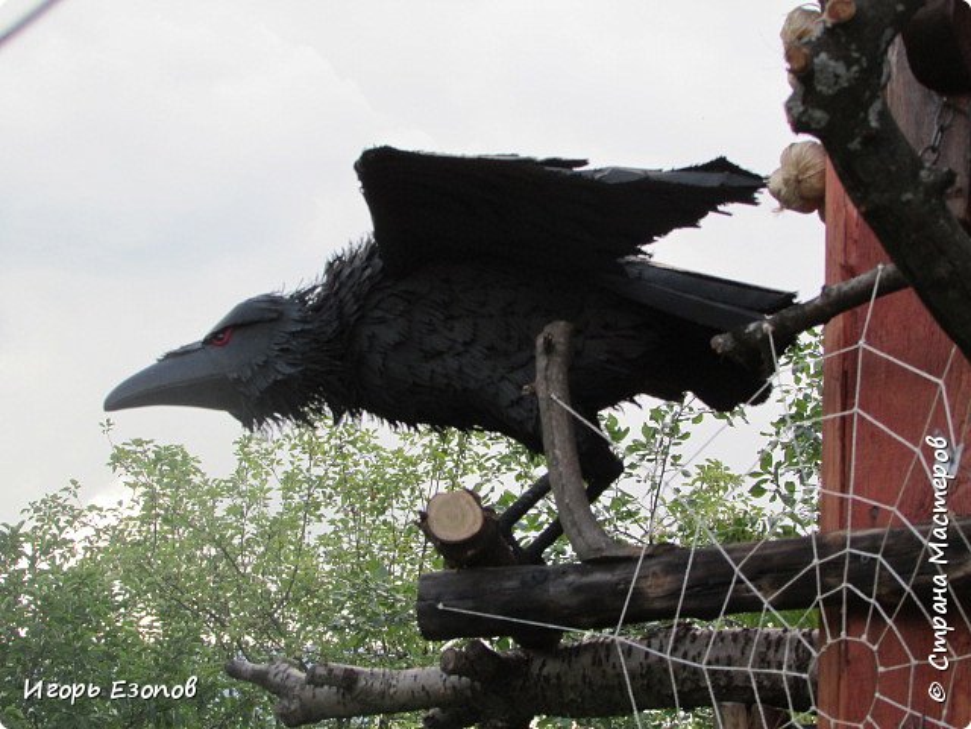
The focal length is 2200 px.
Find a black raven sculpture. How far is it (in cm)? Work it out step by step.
Location: (481, 306)
Edge pixels: (105, 403), (785, 293)
Size in the image = sqrt((785 - 105)^2 + (403 - 293)^2) = 689 px
Actual size ≈ 82.5 cm
Distance from the camera = focal length * actual size / size in the image = 2200 * 82.5 / 689 = 263.4 cm
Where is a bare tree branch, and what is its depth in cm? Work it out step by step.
Location: (804, 318)
Edge pixels: (718, 353), (898, 272)
Size in the image = sqrt((898 - 718)^2 + (353 - 272)^2) = 197 px
Actual size ≈ 20.2 cm
Distance from the camera = focal length * actual size / size in the image = 2200 * 20.2 / 197 = 225.6 cm
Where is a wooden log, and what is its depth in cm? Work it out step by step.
Location: (691, 583)
Edge pixels: (417, 611), (968, 556)
Size in the image = sqrt((968 - 417)^2 + (611 - 556)^2) = 554 px
Actual size ≈ 58.3 cm
Distance from the camera = focal length * actual size / size in the image = 2200 * 58.3 / 554 = 231.5 cm
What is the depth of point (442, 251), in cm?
268.6
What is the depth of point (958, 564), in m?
2.125
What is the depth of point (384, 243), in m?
2.678
